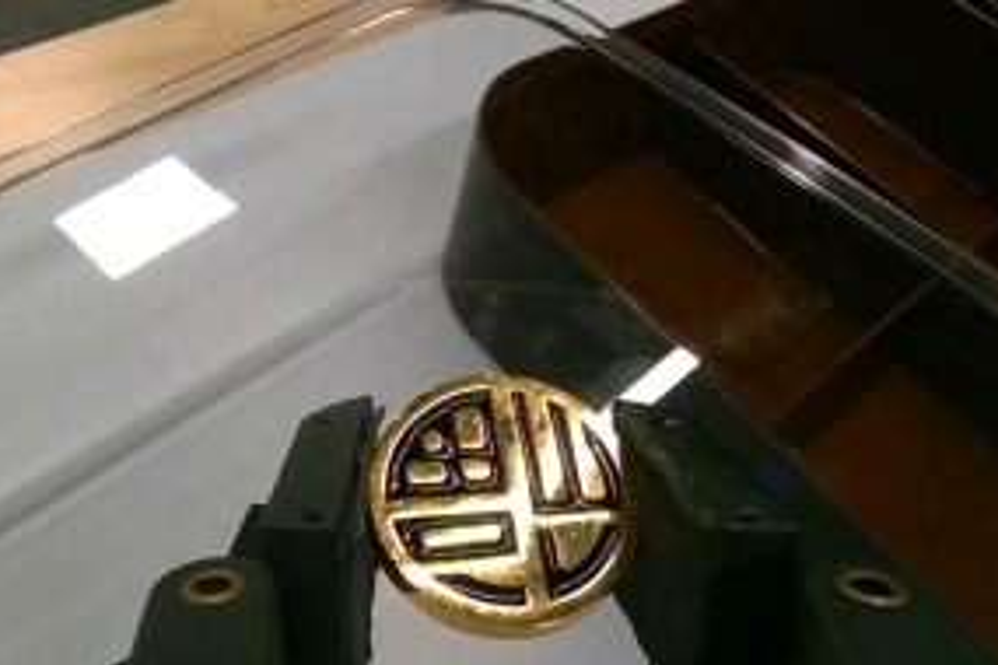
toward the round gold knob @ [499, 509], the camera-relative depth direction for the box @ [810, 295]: closer
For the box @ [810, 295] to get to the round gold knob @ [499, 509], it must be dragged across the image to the left.
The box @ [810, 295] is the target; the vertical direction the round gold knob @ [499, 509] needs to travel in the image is up.
